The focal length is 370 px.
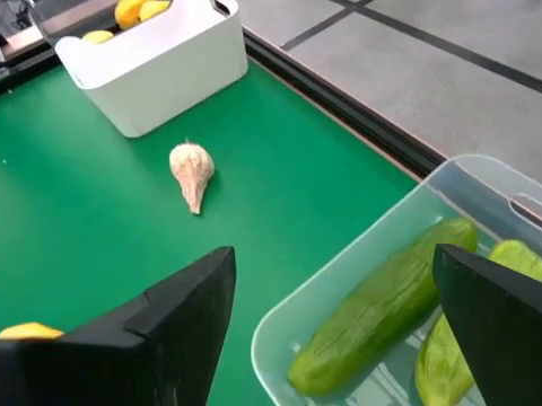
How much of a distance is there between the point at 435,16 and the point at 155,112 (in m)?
1.95

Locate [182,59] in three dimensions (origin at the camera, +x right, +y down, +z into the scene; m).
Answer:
(-0.097, -0.158, 0.407)

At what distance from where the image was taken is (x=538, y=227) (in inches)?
8.74

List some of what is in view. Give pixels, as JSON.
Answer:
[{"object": "clear basket", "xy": [387, 244]}]

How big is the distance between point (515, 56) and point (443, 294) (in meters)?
1.91

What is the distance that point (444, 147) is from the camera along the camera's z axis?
52.43 inches

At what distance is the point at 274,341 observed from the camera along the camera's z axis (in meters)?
0.22

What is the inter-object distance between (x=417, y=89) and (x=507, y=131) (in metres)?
0.41

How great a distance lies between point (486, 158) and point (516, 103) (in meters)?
1.48

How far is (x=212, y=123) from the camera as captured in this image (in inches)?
17.12

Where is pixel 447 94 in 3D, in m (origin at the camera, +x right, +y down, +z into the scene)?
(0.749, -0.462, 1.496)

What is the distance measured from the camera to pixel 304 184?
354 mm

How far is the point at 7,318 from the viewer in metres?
0.34

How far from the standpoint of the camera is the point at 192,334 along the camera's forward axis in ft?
0.25

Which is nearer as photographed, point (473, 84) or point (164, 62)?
point (164, 62)

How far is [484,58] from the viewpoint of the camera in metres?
1.58

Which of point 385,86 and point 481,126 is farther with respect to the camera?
point 385,86

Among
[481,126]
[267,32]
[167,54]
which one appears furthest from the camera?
[267,32]
